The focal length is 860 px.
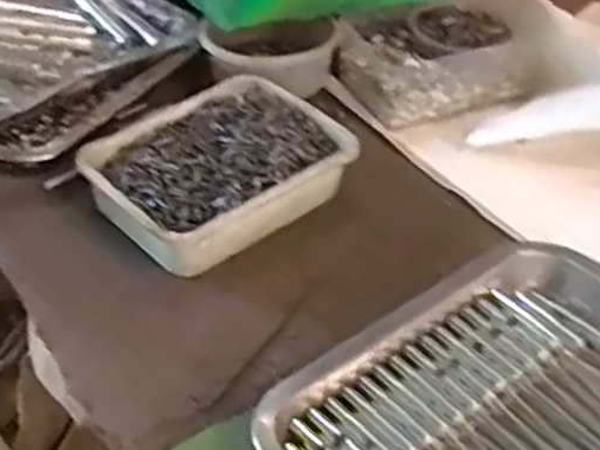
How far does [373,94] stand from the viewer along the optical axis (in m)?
0.721

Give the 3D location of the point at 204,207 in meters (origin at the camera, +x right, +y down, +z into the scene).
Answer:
(-0.066, -0.011, 0.573)

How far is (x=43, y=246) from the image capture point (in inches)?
21.89

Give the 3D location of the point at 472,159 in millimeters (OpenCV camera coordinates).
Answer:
(130, -49, 691)

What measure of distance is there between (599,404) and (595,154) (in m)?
0.254

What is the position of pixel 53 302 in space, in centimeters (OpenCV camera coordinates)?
(-15.9, 5.0, 53.3)

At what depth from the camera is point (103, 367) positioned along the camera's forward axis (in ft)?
1.667

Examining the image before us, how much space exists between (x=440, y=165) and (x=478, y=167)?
0.092 ft

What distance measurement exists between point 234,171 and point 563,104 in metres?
0.253

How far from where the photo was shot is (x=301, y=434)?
461 millimetres

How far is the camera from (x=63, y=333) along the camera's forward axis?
1.707 ft

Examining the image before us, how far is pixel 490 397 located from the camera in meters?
0.500

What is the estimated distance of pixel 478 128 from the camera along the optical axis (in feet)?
2.322

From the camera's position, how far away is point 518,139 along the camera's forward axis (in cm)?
69.4

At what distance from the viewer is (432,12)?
2.455 feet

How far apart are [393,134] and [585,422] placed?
295 mm

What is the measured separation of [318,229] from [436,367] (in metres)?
0.158
